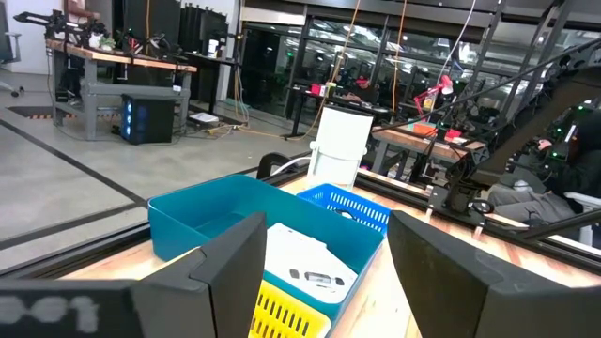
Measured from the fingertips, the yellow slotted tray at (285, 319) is 20 centimeters away.
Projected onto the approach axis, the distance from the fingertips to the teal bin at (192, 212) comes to 29 centimeters.
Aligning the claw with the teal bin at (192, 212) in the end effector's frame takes 17 centimeters to the left and 14 centimeters down.
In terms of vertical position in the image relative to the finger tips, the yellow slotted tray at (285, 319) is further down.
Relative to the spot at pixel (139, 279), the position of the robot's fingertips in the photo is higher.
